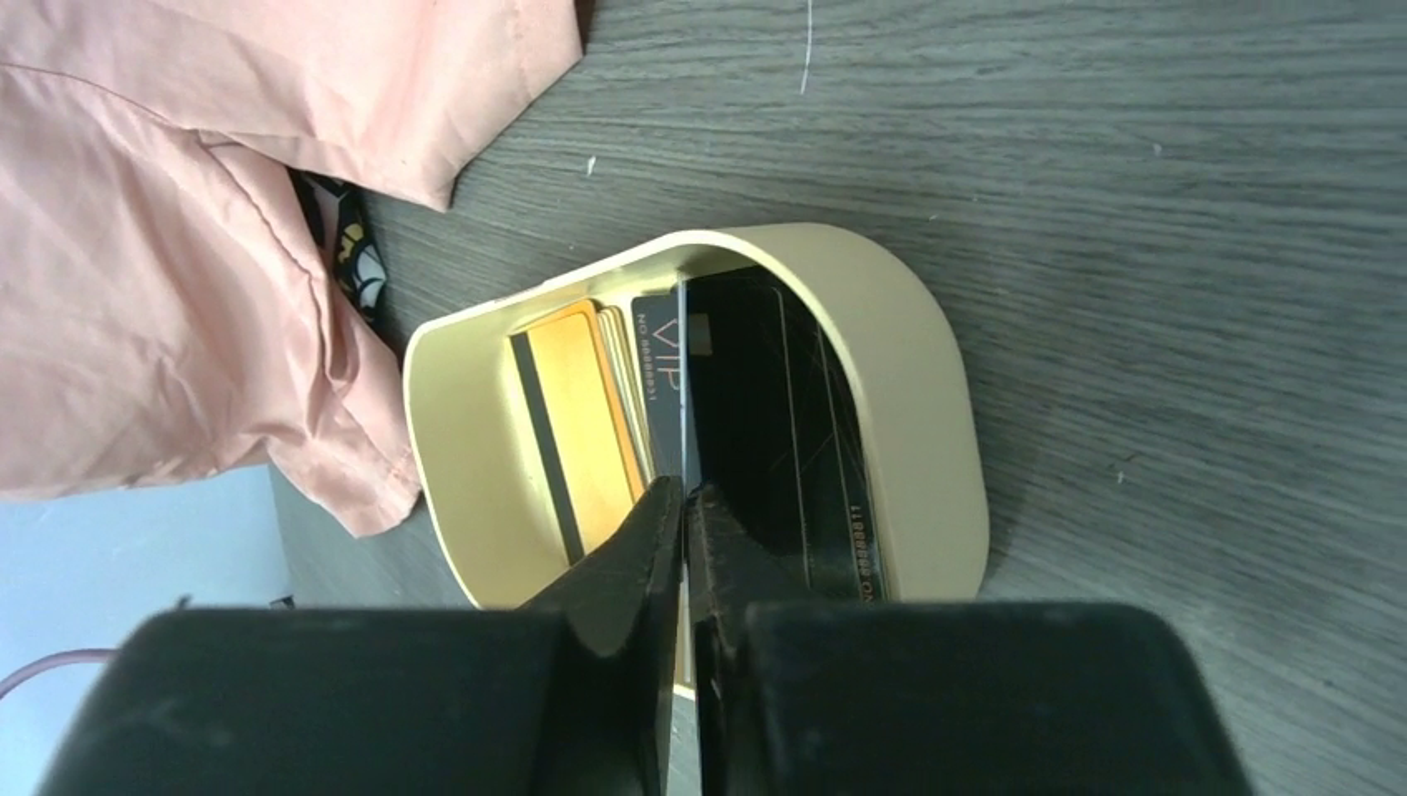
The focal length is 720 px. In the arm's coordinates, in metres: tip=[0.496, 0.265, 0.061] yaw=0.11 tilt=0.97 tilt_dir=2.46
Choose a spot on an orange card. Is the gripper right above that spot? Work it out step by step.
Orange card: at (581, 415)
Where the gripper would land: (808, 448)
Gap right in the picture ≈ -0.082 m
Gap up in the picture ≈ -0.005 m (measured parallel to the ground, though from here the point appears above the landing spot)
Picture right, in the arm's axes = (cos(yaw), sin(yaw)) = (cos(0.11), sin(0.11)) = (0.994, 0.110)
Picture up, in the arm's axes = (-sin(yaw), cos(yaw)) = (-0.110, 0.994)
Move = gap right · picture right + gap up · picture up = -0.082 · (0.994, 0.110) + (-0.005) · (-0.110, 0.994) = (-0.081, -0.014) m
New position = tip + move = (0.496, 0.265) + (-0.081, -0.014) = (0.415, 0.251) m
Distance to move = √((-0.081)² + (-0.014)²) = 0.082 m
Lined up (within 0.02 m)? 0.082 ≥ 0.02, so no
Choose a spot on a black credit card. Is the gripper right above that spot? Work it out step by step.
Black credit card: at (780, 431)
Where the gripper would land: (808, 448)
Gap right in the picture ≈ 0.008 m (measured parallel to the ground, though from here the point appears left of the landing spot)
Gap up in the picture ≈ 0.011 m
Picture right, in the arm's axes = (cos(yaw), sin(yaw)) = (cos(0.11), sin(0.11)) = (0.994, 0.110)
Picture up, in the arm's axes = (-sin(yaw), cos(yaw)) = (-0.110, 0.994)
Move = gap right · picture right + gap up · picture up = 0.008 · (0.994, 0.110) + 0.011 · (-0.110, 0.994) = (0.007, 0.012) m
New position = tip + move = (0.496, 0.265) + (0.007, 0.012) = (0.503, 0.277) m
Distance to move = √(0.007² + 0.012²) = 0.014 m
Lined up (within 0.02 m)? 0.014 < 0.02, so yes
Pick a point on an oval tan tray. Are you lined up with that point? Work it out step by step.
Oval tan tray: at (929, 398)
Where the gripper would land: (808, 448)
Gap right in the picture ≈ 0.042 m
Gap up in the picture ≈ 0.025 m
Picture right, in the arm's axes = (cos(yaw), sin(yaw)) = (cos(0.11), sin(0.11)) = (0.994, 0.110)
Picture up, in the arm's axes = (-sin(yaw), cos(yaw)) = (-0.110, 0.994)
Move = gap right · picture right + gap up · picture up = 0.042 · (0.994, 0.110) + 0.025 · (-0.110, 0.994) = (0.039, 0.029) m
New position = tip + move = (0.496, 0.265) + (0.039, 0.029) = (0.535, 0.294) m
Distance to move = √(0.039² + 0.029²) = 0.049 m
Lined up (within 0.02 m)? 0.049 ≥ 0.02, so no
